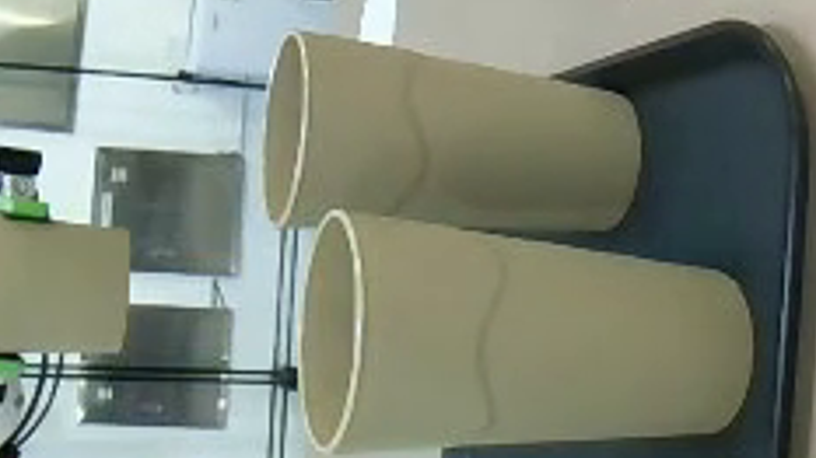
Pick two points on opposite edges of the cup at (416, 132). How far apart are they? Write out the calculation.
True span ≈ 16.6 cm
Opposite edges: (268, 130), (639, 136)
Span in the image = √((639 − 268)² + (136 − 130)²) = 371 px
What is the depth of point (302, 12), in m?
4.233
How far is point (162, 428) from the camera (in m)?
4.167
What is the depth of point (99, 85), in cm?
408.4
